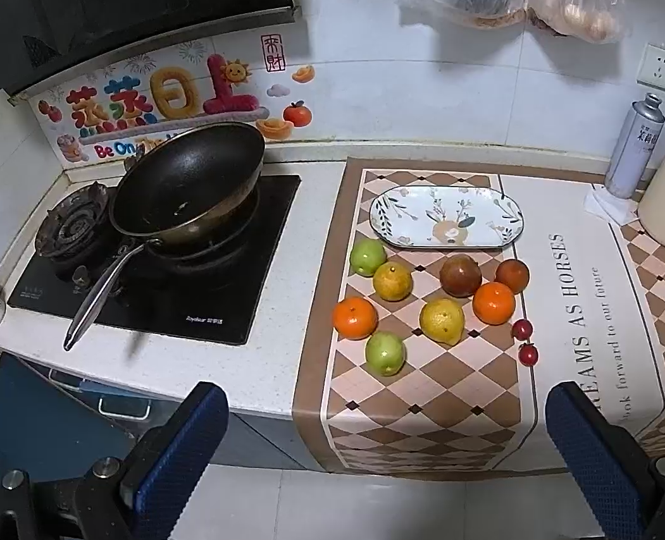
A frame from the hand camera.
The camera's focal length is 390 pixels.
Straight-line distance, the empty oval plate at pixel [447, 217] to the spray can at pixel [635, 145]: 0.44m.
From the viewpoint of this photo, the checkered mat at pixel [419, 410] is 0.48m away.
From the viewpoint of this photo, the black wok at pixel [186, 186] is 0.75m away.
